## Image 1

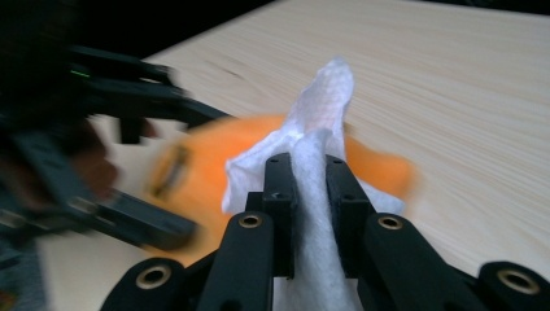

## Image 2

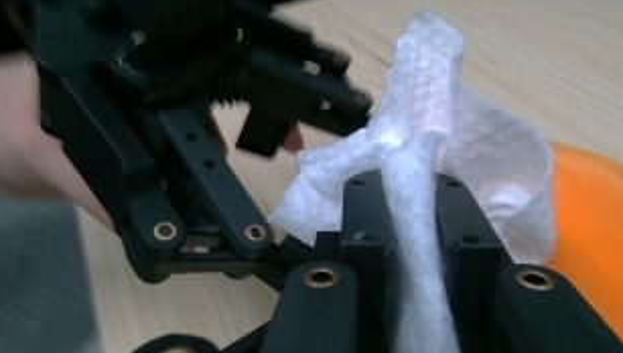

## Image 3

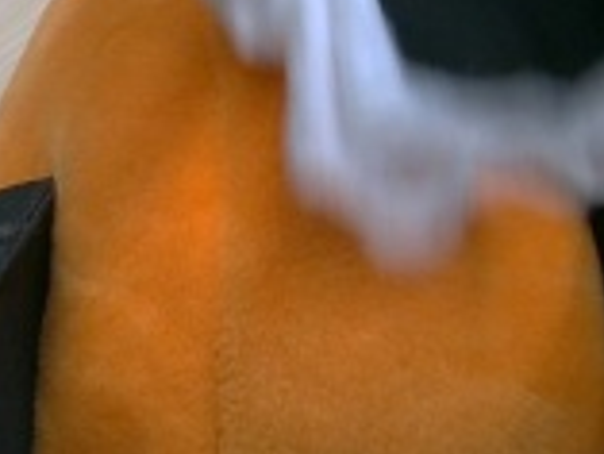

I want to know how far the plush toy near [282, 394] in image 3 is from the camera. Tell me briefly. Roughly 72 mm from the viewpoint.
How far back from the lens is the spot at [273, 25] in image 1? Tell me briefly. I'd estimate 495 mm.
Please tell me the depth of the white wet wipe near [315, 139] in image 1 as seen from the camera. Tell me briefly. Maybe 106 mm.
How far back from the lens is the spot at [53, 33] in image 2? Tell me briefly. Close to 126 mm.
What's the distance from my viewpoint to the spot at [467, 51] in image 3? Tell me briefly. About 70 mm from the camera.
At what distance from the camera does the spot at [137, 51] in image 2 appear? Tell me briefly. Depth: 133 mm.
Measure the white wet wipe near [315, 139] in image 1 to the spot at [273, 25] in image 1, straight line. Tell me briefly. Straight line: 450 mm.
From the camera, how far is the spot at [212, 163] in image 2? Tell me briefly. Roughly 131 mm from the viewpoint.
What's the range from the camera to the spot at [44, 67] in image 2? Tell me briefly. 124 mm.
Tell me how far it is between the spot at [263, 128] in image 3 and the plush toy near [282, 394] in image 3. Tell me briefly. The distance is about 23 mm.
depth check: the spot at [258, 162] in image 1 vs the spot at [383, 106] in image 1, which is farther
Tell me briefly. The spot at [383, 106] in image 1 is more distant.
